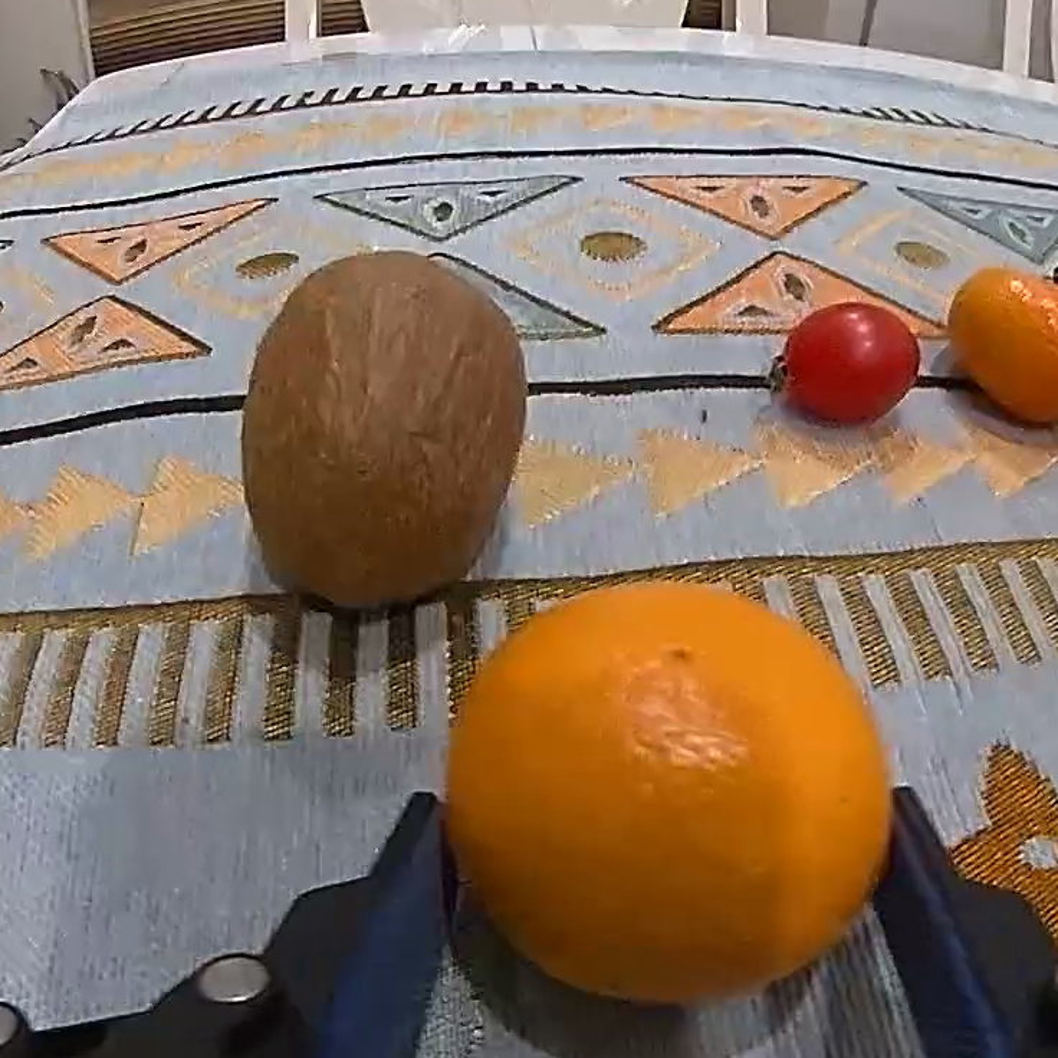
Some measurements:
Question: Which of the large orange located at (667, 769) or the rough brown kiwi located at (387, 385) has the larger y coordinate if y increases downward in the image?
A) the large orange
B) the rough brown kiwi
Answer: A

Question: In this photo, which edge of the large orange located at (667, 769) faces toward the rough brown kiwi: right or left?
A) left
B) right
Answer: A

Question: To approach the large orange located at (667, 769) from the side away from the rough brown kiwi, do I come in from the right or left, in the camera view?
A) left
B) right
Answer: B

